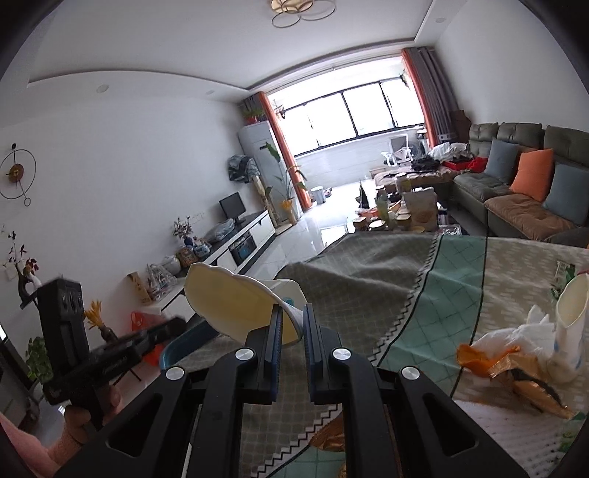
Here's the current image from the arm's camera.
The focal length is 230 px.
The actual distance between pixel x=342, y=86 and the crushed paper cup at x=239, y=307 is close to 5.23 meters.
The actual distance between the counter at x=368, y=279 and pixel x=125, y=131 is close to 2.51 meters.
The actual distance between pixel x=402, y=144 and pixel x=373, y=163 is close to 0.93 meters.
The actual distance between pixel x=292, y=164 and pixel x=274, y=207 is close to 0.86 meters.
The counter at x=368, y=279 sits 0.30 meters from the camera.
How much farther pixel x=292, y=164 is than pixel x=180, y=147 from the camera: 1.40 meters.
